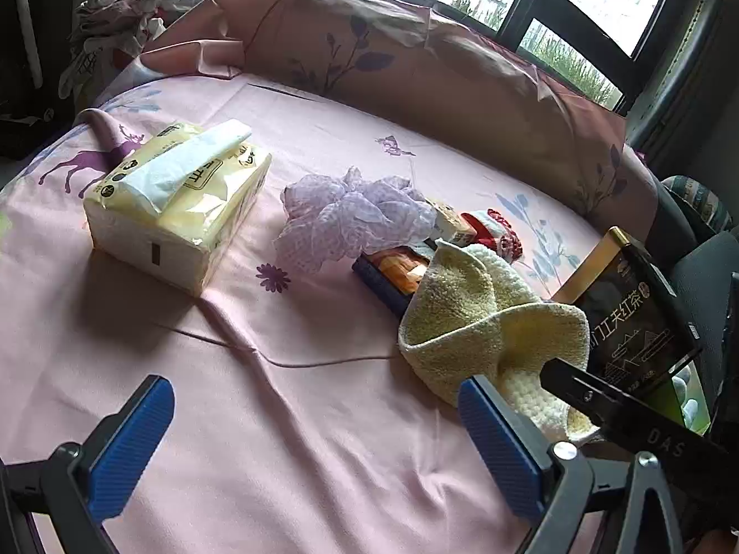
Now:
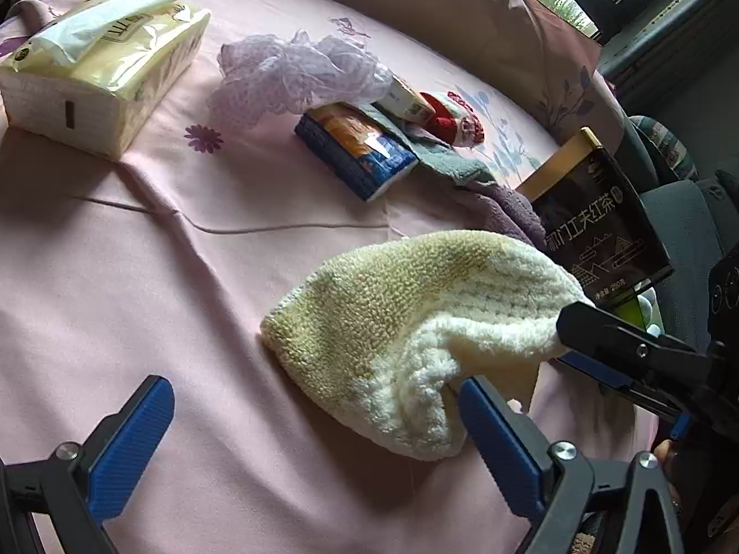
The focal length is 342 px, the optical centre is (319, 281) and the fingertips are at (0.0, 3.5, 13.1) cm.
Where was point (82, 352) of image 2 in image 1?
[171, 459]
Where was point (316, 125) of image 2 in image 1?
[371, 265]
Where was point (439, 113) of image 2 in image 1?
[480, 234]
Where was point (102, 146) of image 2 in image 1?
[184, 282]
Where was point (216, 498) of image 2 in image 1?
out of view
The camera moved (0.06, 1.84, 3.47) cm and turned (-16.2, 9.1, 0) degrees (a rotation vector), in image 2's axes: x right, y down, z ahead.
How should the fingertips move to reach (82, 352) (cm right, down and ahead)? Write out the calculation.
Match in image 1: (171, 459)
Lens distortion: too large to triangulate
Estimated depth ≈ 11.4 cm
Right of the camera ≈ -9.8 cm
Down from the camera ≈ 3.0 cm
Offset = (right, down, depth) − fingertips = (-9.8, 3.0, 11.4) − (0.0, 3.5, 13.1) = (-9.8, -0.5, -1.7) cm
Is that point where the fingertips would close? no
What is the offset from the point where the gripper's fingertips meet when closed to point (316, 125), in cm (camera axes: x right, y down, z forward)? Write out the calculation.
Match in image 1: (371, 265)
Lens distortion: too large to triangulate
Estimated depth ≈ 20.3 cm
Right of the camera ≈ -0.2 cm
Down from the camera ≈ -10.0 cm
Offset = (right, down, depth) − fingertips = (-0.2, -10.0, 20.3) − (0.0, 3.5, 13.1) = (-0.2, -13.5, 7.2) cm
Is that point where the fingertips would close? no
